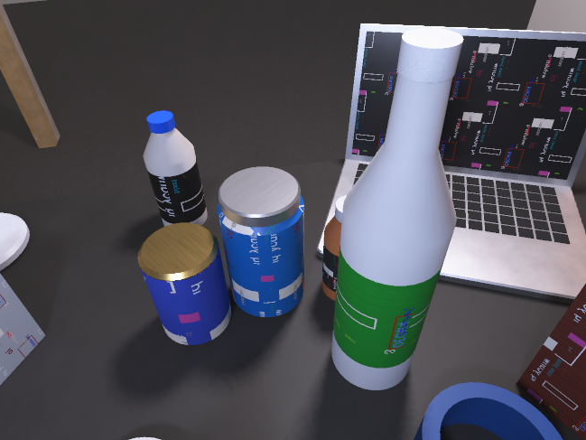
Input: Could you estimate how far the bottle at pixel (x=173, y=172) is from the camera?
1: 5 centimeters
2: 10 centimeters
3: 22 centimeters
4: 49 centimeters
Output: 4
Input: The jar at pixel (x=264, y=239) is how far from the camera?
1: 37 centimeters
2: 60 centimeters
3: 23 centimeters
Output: 1
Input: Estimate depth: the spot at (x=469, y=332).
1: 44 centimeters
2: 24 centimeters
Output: 1
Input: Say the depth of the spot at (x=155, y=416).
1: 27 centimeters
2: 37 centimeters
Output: 2
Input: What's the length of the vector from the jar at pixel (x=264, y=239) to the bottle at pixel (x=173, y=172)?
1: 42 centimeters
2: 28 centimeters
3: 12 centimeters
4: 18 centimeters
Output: 4
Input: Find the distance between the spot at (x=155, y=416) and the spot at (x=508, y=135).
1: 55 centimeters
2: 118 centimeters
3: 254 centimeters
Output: 1
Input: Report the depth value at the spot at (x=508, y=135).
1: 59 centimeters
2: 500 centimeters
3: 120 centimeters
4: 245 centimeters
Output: 1
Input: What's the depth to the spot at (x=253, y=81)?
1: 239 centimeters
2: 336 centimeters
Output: 1
